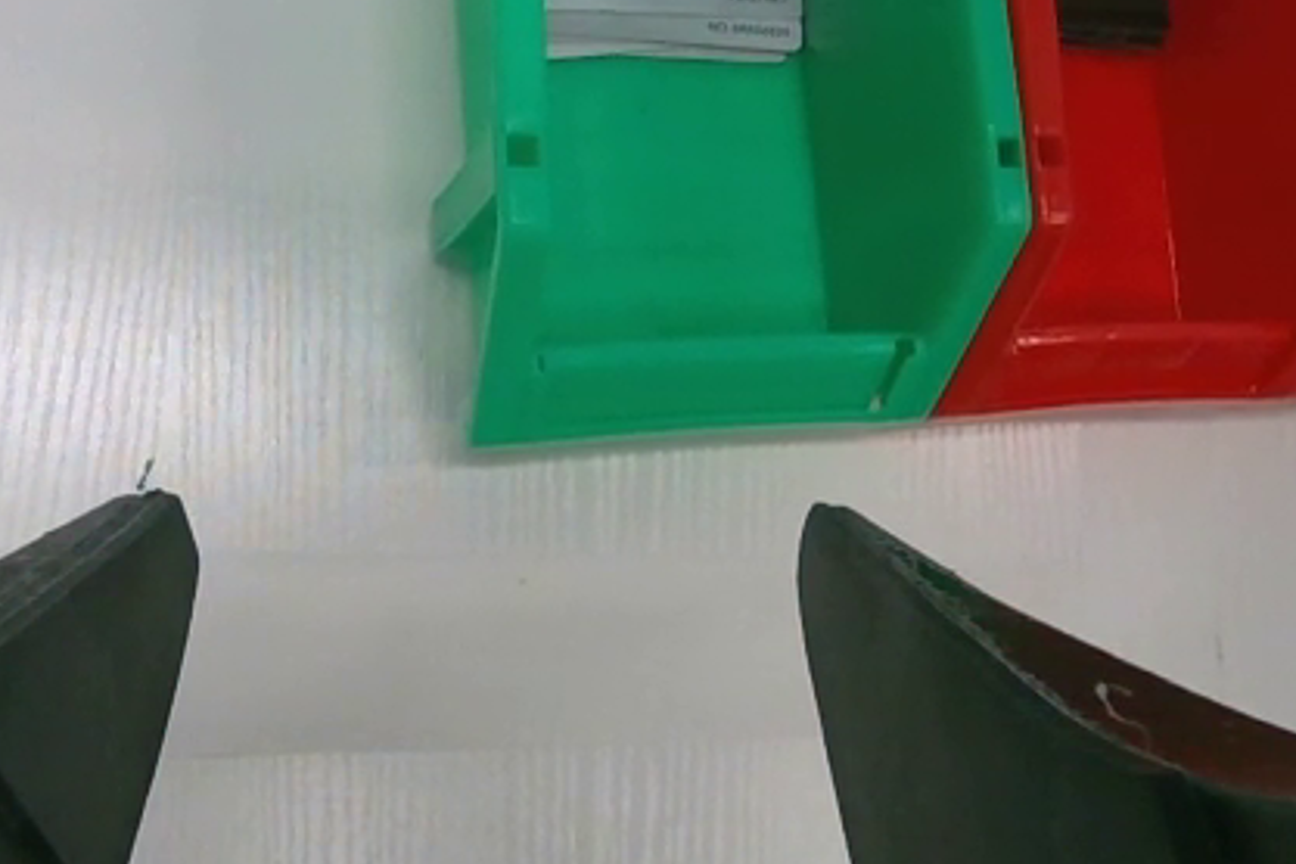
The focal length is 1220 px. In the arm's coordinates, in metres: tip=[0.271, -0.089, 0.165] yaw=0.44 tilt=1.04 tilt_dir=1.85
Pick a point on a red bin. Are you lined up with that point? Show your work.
Red bin: at (1238, 172)
Where the gripper would land, going straight down: (340, 520)
Offset right in the image: about 0.251 m
Offset up in the image: about 0.101 m
Image right, in the arm's axes = (cos(yaw), sin(yaw)) = (cos(0.44), sin(0.44)) = (0.905, 0.426)
Image up, in the arm's axes = (-sin(yaw), cos(yaw)) = (-0.426, 0.905)
Move = offset right * image right + offset up * image up = 0.251 * (0.905, 0.426) + 0.101 * (-0.426, 0.905) = (0.184, 0.198) m
New position = tip + move = (0.271, -0.089) + (0.184, 0.198) = (0.455, 0.109) m
Distance to move = sqrt(0.184^2 + 0.198^2) = 0.270 m
Lined up (within 0.02 m)? 0.270 >= 0.02, so no
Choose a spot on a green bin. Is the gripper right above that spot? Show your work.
Green bin: at (707, 247)
Where the gripper would land, going straight down: (340, 520)
Offset right in the image: about 0.096 m
Offset up in the image: about 0.074 m
Image right, in the arm's axes = (cos(yaw), sin(yaw)) = (cos(0.44), sin(0.44)) = (0.905, 0.426)
Image up, in the arm's axes = (-sin(yaw), cos(yaw)) = (-0.426, 0.905)
Move = offset right * image right + offset up * image up = 0.096 * (0.905, 0.426) + 0.074 * (-0.426, 0.905) = (0.055, 0.108) m
New position = tip + move = (0.271, -0.089) + (0.055, 0.108) = (0.326, 0.019) m
Distance to move = sqrt(0.055^2 + 0.108^2) = 0.121 m
Lined up (within 0.02 m)? 0.121 >= 0.02, so no
